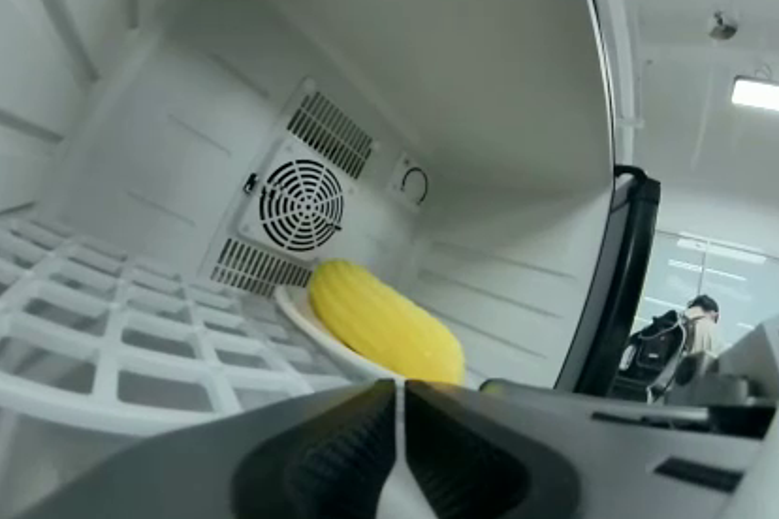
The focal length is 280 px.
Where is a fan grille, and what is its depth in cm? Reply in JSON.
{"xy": [302, 204], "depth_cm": 23.4}
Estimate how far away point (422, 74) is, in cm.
22.0
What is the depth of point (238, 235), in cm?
20.6
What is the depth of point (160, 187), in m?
0.158
